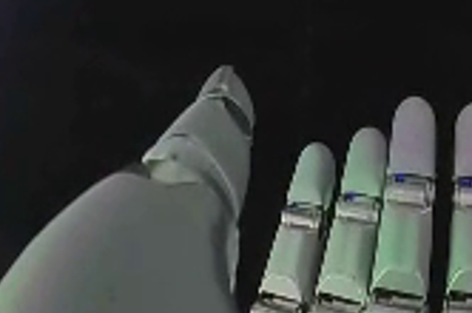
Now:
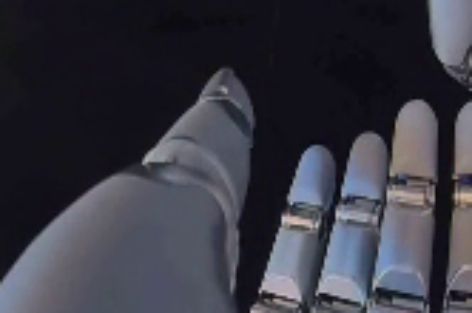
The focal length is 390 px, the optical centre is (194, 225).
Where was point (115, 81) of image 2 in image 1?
[149, 97]
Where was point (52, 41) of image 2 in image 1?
[83, 59]
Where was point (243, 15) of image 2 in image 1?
[275, 23]
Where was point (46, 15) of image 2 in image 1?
[75, 34]
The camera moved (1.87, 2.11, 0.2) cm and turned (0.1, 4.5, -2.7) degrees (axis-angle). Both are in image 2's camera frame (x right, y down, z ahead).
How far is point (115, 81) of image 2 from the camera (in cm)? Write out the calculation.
Same point in image 1: (149, 97)
Lens distortion: too large to triangulate
Depth by eye ~ 74.2 cm
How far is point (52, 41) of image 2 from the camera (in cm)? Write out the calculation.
Same point in image 1: (83, 59)
Lens distortion: too large to triangulate
Depth by eye ~ 83.8 cm
